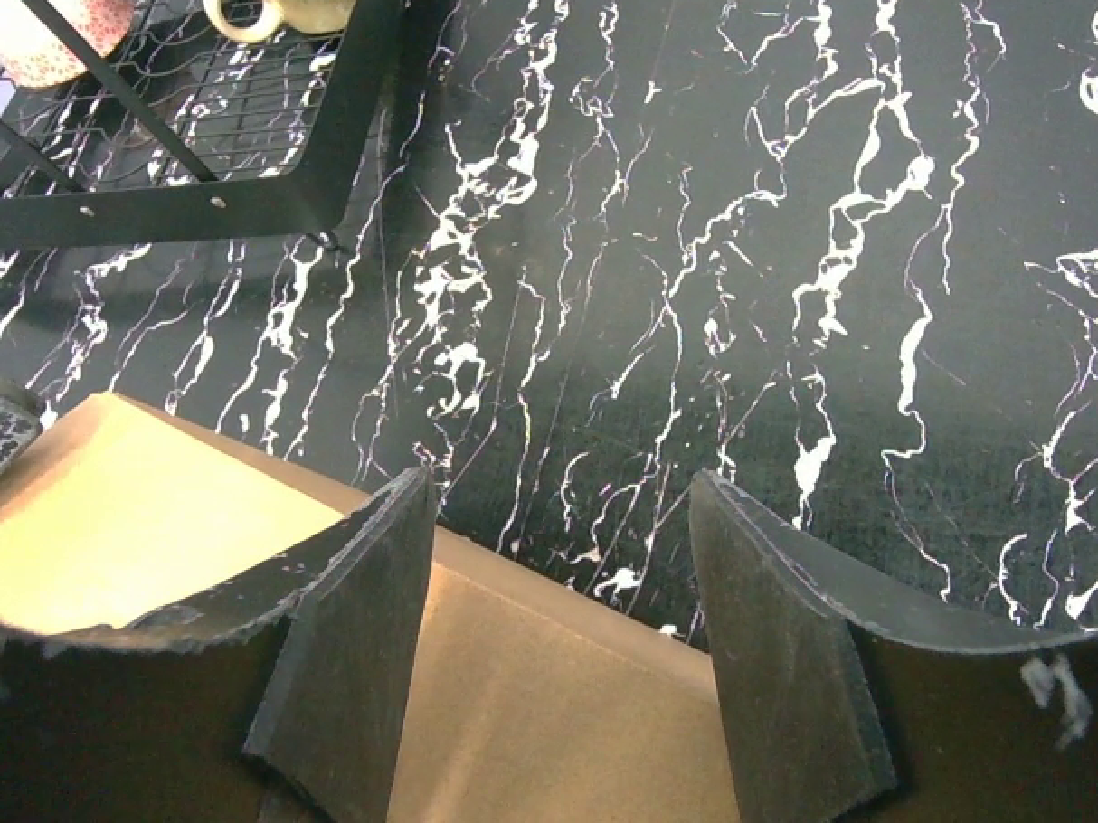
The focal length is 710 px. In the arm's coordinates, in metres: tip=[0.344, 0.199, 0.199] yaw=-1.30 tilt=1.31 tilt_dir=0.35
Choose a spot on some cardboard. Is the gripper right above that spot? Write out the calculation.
Cardboard: at (554, 709)
Going straight down, the gripper lands at: (692, 607)
Gap right in the image: about -0.004 m
Gap up in the image: about -0.044 m
Image right, in the arm's axes = (cos(yaw), sin(yaw)) = (cos(-1.30), sin(-1.30)) = (0.267, -0.964)
Image up, in the arm's axes = (-sin(yaw), cos(yaw)) = (0.964, 0.267)
Move = gap right * image right + gap up * image up = -0.004 * (0.267, -0.964) + (-0.044) * (0.964, 0.267) = (-0.043, -0.008) m
Goal = tip + move = (0.344, 0.199) + (-0.043, -0.008) = (0.301, 0.191) m
Length of the move = sqrt((-0.043)^2 + (-0.008)^2) = 0.044 m
Lined up (within 0.02 m)? 0.044 >= 0.02, so no
